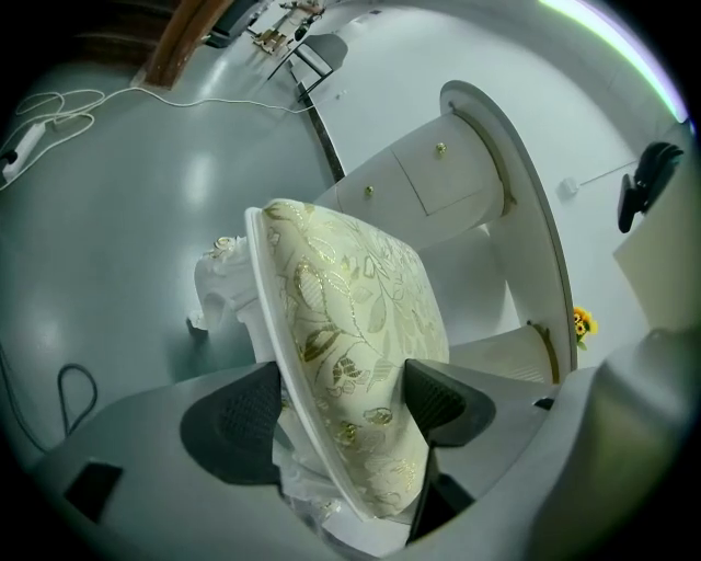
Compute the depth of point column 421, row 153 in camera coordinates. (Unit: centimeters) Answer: 35.2 centimeters
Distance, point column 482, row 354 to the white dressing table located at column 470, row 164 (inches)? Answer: 22.2 inches
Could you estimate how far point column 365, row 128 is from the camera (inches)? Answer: 40.7 inches
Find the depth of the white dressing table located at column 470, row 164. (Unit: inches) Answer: 12.2 inches
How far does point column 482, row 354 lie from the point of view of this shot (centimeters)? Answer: 42.8 centimeters
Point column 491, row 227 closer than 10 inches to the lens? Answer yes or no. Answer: No
